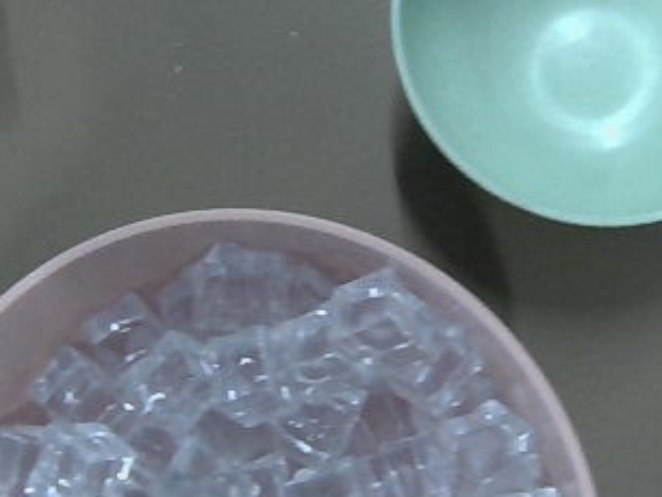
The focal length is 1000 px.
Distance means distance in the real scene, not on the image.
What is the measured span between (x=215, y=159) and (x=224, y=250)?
95 mm

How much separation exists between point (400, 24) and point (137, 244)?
10.8cm

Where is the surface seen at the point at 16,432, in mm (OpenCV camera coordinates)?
(-97, 57, 318)

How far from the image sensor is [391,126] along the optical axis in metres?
0.38

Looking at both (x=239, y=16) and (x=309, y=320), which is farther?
(x=239, y=16)

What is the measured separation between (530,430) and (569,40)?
158mm

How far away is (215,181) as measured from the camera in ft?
1.26

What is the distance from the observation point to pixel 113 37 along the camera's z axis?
15.57 inches

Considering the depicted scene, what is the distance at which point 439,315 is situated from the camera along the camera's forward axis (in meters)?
0.28

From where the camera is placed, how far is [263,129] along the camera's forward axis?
38.3 cm

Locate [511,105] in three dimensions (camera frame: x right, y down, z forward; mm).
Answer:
(66, -52, 363)

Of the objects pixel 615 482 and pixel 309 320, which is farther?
pixel 615 482

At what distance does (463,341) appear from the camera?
0.28 metres

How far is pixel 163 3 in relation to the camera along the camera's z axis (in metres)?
0.39

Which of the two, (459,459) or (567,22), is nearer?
(459,459)

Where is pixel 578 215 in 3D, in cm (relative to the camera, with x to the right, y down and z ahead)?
(7.6, -1.0, 30.6)

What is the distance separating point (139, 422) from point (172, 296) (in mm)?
43

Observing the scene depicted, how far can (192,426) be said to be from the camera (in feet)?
1.05

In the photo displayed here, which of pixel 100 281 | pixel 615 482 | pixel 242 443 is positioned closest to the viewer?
pixel 100 281

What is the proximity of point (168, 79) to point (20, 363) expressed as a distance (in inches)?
5.24

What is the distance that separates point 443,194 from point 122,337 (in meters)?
0.13

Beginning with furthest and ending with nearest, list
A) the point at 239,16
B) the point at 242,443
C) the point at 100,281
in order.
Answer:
1. the point at 239,16
2. the point at 242,443
3. the point at 100,281

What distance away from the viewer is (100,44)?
15.60 inches
